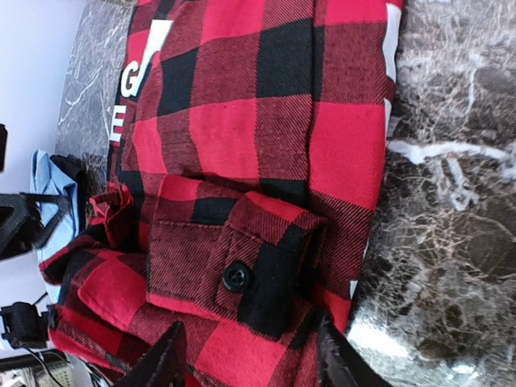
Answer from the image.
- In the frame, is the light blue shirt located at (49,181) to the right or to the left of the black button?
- left
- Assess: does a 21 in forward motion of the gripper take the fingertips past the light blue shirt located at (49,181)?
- yes
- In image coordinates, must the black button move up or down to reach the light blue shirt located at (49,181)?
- up
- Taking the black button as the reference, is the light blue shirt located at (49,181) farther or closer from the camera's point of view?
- farther
